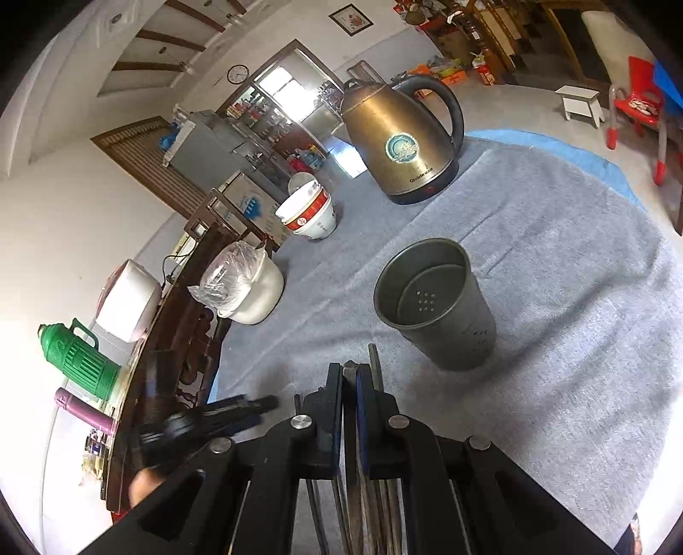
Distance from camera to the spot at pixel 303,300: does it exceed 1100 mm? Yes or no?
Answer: No
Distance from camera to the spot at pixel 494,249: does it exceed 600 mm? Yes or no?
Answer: No
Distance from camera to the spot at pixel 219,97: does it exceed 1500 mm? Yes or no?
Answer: Yes
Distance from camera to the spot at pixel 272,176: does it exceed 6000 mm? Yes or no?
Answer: No
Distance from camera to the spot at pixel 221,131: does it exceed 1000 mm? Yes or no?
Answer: Yes
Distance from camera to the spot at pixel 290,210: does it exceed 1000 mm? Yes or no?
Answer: No
